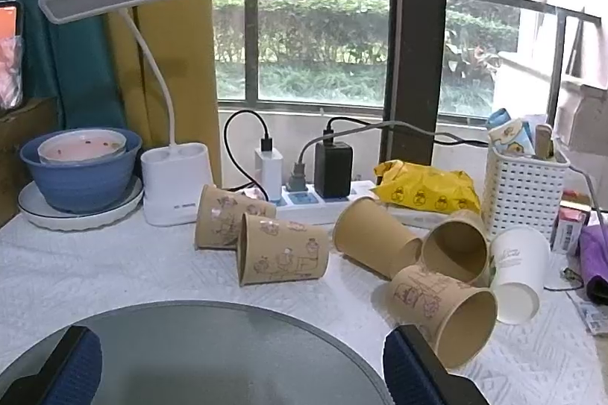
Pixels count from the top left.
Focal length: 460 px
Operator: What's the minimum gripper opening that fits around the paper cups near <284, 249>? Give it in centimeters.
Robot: 6.0 centimeters
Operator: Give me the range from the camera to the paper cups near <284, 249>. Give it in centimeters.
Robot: 43.8 centimeters
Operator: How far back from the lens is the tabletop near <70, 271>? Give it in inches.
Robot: 18.8 inches
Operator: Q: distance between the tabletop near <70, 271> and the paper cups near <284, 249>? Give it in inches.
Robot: 9.2 inches
